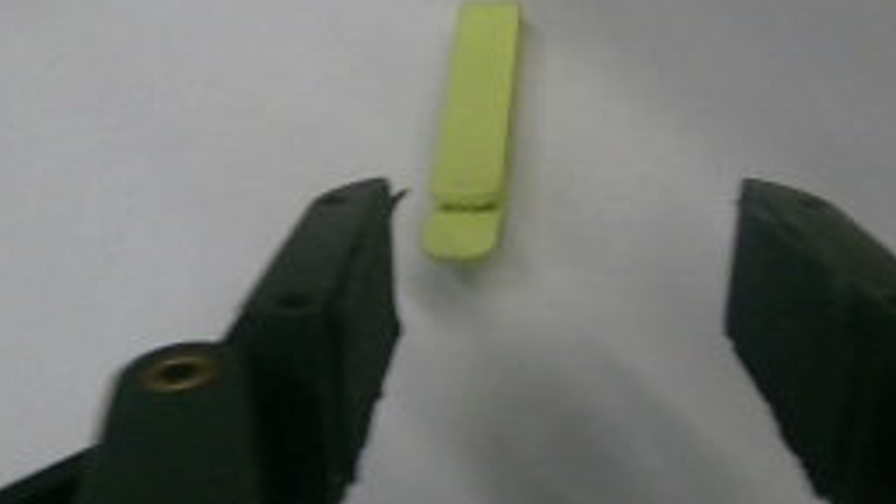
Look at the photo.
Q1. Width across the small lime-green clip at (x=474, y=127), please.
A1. 14 mm

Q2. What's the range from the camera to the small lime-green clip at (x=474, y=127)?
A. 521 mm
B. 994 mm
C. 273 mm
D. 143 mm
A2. D

